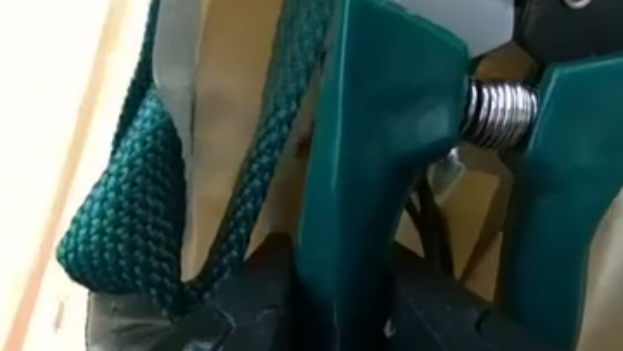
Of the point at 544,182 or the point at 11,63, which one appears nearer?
the point at 544,182

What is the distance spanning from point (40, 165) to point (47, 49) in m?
0.052

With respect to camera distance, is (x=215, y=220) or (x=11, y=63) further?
(x=11, y=63)

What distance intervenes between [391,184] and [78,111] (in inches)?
7.57

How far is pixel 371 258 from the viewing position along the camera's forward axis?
0.294ft

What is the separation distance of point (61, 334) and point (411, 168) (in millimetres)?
211

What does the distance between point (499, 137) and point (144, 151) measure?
0.071m

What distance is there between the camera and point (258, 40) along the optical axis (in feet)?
0.376

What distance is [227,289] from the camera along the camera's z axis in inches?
3.15

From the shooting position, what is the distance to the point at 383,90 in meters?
0.085

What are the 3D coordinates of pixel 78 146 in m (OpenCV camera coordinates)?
(-0.103, -0.013, 0.241)

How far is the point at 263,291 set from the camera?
7.9 centimetres

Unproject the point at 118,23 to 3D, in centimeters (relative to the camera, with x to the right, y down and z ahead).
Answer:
(-8.4, -6.6, 23.9)

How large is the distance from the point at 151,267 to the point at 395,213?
49 mm

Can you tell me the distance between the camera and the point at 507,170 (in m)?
0.107

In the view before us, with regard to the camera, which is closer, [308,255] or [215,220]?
[308,255]

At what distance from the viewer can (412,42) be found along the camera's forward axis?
84 millimetres

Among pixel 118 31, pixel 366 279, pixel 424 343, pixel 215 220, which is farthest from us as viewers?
pixel 118 31

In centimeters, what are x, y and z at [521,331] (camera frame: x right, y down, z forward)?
(2.6, 1.9, 6.9)

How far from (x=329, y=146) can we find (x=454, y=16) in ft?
0.098

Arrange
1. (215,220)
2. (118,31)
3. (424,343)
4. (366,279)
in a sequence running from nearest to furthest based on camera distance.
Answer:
(424,343), (366,279), (215,220), (118,31)

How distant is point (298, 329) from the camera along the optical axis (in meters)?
0.093

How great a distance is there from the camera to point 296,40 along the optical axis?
4.06 inches
